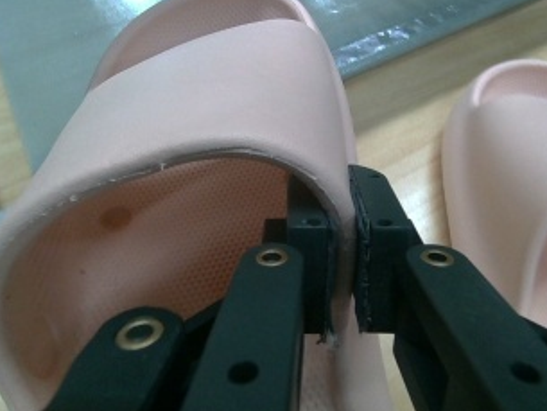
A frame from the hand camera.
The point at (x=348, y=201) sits 9.2 centimeters from the camera.
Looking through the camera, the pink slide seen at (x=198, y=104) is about 10.2 centimeters away.
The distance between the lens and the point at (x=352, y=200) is 9.5 centimeters.
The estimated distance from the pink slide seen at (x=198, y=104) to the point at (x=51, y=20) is 27.1 centimeters.
